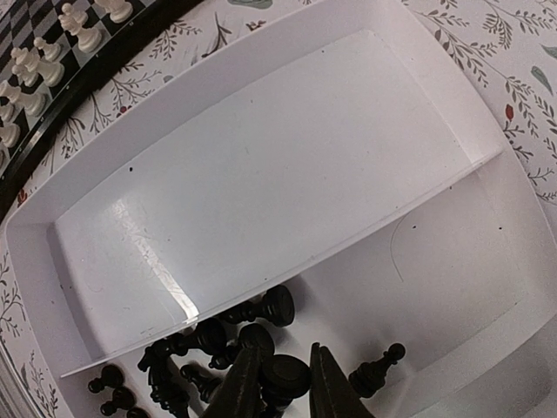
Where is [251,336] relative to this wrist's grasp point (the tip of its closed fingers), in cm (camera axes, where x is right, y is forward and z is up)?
(-1.4, 3.4, -0.7)

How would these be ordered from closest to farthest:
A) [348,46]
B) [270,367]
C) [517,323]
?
[270,367] → [517,323] → [348,46]

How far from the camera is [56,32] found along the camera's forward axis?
0.175 m

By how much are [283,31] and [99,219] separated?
0.494 ft

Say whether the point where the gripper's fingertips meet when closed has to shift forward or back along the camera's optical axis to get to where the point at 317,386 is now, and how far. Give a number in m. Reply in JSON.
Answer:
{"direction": "back", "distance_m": 0.021}

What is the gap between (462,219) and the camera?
0.424ft

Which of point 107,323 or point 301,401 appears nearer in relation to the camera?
point 301,401

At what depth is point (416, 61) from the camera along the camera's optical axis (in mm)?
130

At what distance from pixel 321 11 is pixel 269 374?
0.504 ft

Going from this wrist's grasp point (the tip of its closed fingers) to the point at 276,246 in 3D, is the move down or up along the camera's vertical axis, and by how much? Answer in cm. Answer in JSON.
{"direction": "up", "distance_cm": 3.4}

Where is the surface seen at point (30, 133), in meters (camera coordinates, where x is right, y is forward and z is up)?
(-0.187, 0.163, 0.055)

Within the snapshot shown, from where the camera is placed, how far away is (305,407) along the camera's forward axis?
129 mm

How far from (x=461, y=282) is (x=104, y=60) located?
0.253 m

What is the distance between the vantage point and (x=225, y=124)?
154mm

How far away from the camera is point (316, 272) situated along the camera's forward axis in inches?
5.43

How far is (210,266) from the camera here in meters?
0.146

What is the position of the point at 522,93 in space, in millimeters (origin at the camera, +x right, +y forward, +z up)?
(150, 132, 70)

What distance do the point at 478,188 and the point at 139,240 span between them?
18.5 centimetres

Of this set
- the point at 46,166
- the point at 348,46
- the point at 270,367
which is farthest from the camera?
the point at 46,166

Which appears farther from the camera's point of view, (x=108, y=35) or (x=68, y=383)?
(x=108, y=35)

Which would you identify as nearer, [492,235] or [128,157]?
[492,235]

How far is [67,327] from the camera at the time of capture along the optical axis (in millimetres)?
148

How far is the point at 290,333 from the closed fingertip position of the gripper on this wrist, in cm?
4.4

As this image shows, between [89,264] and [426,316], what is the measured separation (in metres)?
0.196

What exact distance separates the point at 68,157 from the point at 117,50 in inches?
3.25

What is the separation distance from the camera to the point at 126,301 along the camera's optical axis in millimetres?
152

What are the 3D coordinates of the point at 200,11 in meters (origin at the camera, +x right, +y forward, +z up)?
(-0.055, 0.169, 0.134)
